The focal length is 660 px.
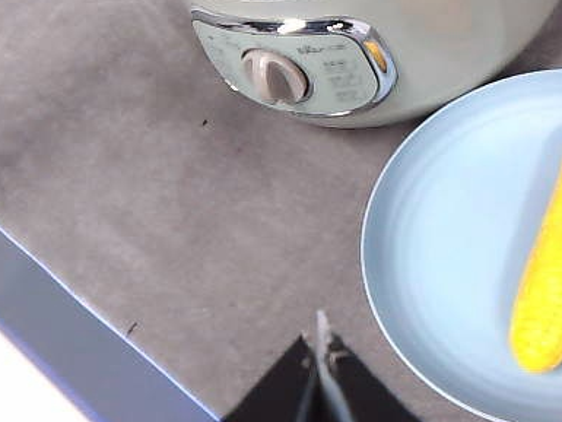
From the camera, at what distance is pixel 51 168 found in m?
0.522

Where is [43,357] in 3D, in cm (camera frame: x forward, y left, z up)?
(46.3, 16.3, -10.1)

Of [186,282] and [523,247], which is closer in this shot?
[523,247]

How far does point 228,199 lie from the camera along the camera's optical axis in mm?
446

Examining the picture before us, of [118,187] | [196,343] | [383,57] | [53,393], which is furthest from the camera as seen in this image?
[118,187]

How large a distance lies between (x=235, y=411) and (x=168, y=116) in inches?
16.76

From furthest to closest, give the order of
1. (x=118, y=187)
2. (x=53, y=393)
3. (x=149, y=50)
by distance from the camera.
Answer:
(x=149, y=50) → (x=118, y=187) → (x=53, y=393)

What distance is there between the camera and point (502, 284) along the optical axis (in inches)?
13.61

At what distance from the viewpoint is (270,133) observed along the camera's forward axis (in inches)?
18.04

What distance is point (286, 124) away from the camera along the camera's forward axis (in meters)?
0.457

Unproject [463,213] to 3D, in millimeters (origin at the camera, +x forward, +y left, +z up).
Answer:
(373, -105, -2)

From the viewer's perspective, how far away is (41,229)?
1.627 feet

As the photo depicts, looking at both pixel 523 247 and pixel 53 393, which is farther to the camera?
pixel 53 393

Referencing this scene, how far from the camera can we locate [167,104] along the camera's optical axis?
20.02 inches

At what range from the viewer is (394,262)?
369 mm

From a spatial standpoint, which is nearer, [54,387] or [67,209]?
[54,387]

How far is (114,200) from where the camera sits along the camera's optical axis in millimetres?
484

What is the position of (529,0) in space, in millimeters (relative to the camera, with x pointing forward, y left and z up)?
(353, -135, 114)

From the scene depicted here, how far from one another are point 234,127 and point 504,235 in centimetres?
20.8

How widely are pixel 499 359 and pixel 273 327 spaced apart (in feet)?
0.432

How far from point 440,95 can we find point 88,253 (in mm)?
263

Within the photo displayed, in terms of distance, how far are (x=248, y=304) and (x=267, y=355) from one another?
0.036 meters

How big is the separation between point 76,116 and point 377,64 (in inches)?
11.45
